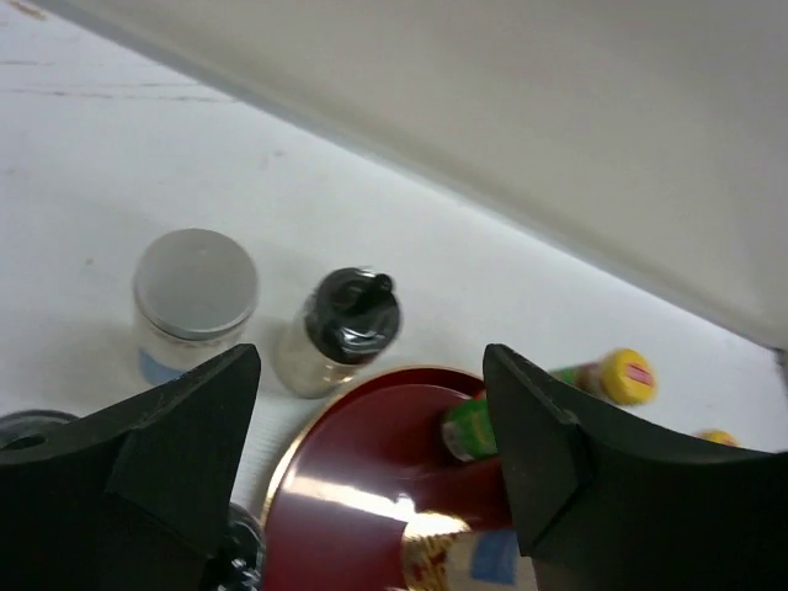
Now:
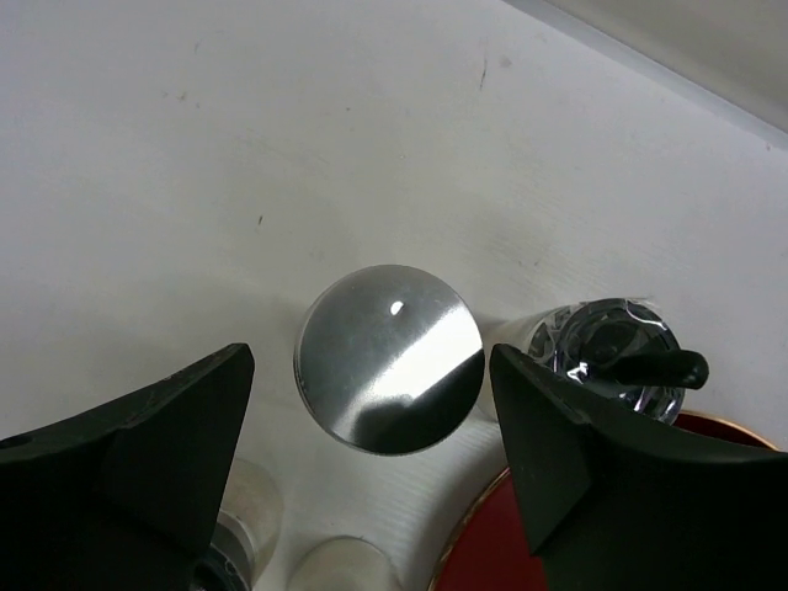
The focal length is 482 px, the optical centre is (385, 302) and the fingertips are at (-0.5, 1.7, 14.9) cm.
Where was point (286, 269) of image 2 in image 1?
[114, 297]
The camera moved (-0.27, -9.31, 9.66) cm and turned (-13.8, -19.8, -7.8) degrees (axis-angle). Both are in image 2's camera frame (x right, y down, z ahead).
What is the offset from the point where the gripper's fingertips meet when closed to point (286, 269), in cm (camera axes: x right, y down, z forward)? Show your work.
Same point in image 1: (114, 297)
Lens distortion: small
Without the rotation = (114, 297) rotated by (13.8, 19.8, 7.8) degrees = (309, 162)
Parallax in y = 162 - 269 = -107 px
Pixels from centre = 162 - 302 = -140 px
Depth = (focal length * move down - pixels from centre * move ahead) / parallax = (482 * (-9.31) - (-140) * 9.66) / (-107) = (-4487.42 - (-1352.4)) / (-107) = -3135.02 / (-107) = 29.3 cm
Right of the camera = (x - centre x) * depth / focal length = (286 - 385) * 29.3 / 482 = -6.0 cm
Down from the camera = (y - centre y) * depth / focal length = (269 - 302) * 29.3 / 482 = -2.0 cm
Offset = (right, down, depth) - fingertips = (-6.0, -2.0, 29.3) - (-0.5, 1.7, 14.9) = (-5.5, -3.7, 14.4) cm
Between the fingers? no
